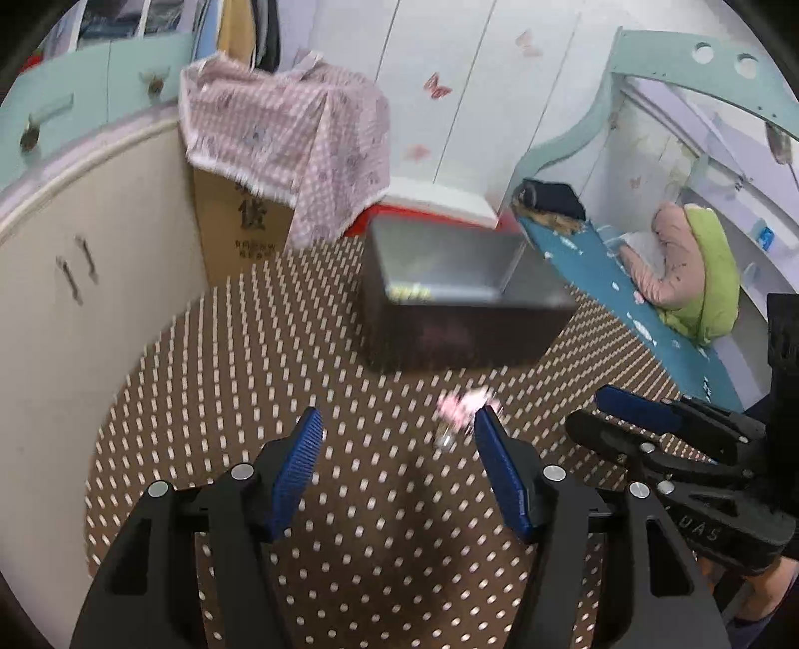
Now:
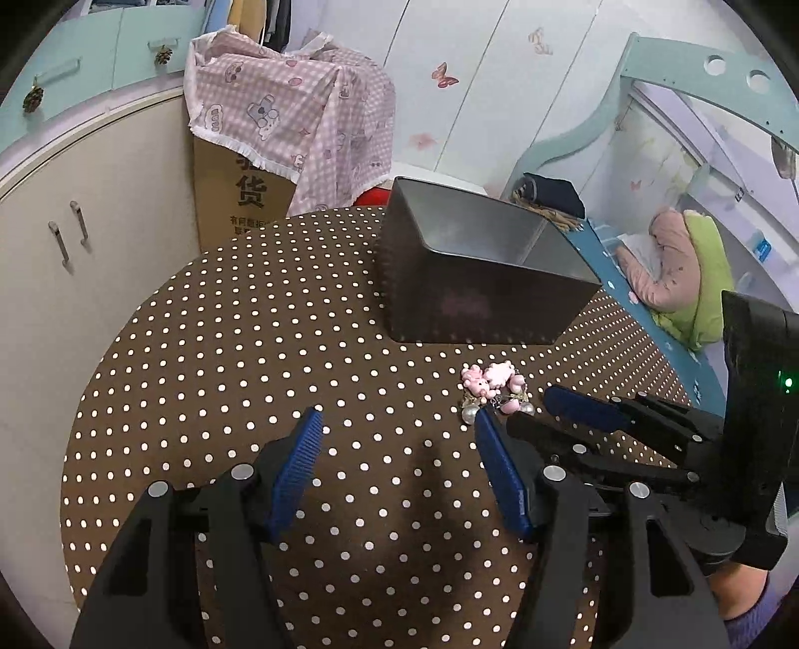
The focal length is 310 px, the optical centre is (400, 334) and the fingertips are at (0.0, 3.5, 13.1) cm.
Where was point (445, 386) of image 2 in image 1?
[421, 415]
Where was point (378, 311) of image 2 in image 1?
[360, 344]
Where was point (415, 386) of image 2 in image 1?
[393, 415]
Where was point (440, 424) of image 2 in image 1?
[417, 449]
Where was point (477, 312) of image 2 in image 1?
[457, 340]
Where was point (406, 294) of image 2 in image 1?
[379, 333]
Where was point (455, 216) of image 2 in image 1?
[424, 256]
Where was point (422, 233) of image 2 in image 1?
[387, 281]
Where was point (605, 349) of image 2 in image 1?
[596, 363]
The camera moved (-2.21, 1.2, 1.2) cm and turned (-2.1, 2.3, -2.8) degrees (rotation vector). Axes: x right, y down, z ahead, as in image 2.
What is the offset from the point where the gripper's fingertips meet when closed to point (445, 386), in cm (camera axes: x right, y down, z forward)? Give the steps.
In image 1: (421, 415)
Lens distortion: small
With the camera's turn undone = (421, 415) rotated by (2.1, -2.3, 2.8) degrees = (405, 403)
Shift in x = 405 − 445 = -40 px
Pixels from centre = 405 − 400 = 5 px
Depth = (focal length × move right − pixels from centre × move ahead) ÷ shift = (310 × (-2.21) − 5 × 1.2) ÷ (-40) = (-685.1 − 6) ÷ (-40) = -691.1 ÷ (-40) = 17.3 cm
Right of the camera = (x − centre x) × depth ÷ focal length = (445 − 400) × 17.3 ÷ 310 = 2.5 cm
Down from the camera = (y − centre y) × depth ÷ focal length = (386 − 334) × 17.3 ÷ 310 = 2.9 cm
From the fingertips = (right, down, depth) − fingertips = (2.5, 2.9, 17.3) − (0.0, 3.5, 13.1) = (2.5, -0.6, 4.2) cm
Between the fingers? no
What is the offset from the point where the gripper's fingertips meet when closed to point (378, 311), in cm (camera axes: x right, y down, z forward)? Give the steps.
In image 1: (360, 344)
Lens distortion: small
With the camera's turn undone = (360, 344) rotated by (2.1, -2.3, 2.8) degrees = (347, 330)
Shift in x = 347 − 378 = -31 px
Pixels from centre = 347 − 400 = -53 px
Depth = (focal length × move right − pixels from centre × move ahead) ÷ shift = (310 × (-2.21) − (-53) × 1.2) ÷ (-31) = (-685.1 − (-63.6)) ÷ (-31) = -621.5 ÷ (-31) = 20.0 cm
Right of the camera = (x − centre x) × depth ÷ focal length = (378 − 400) × 20.0 ÷ 310 = -1.4 cm
Down from the camera = (y − centre y) × depth ÷ focal length = (311 − 334) × 20.0 ÷ 310 = -1.5 cm
From the fingertips = (right, down, depth) − fingertips = (-1.4, -1.5, 20.0) − (0.0, 3.5, 13.1) = (-1.4, -5.0, 6.9) cm
Between the fingers? no
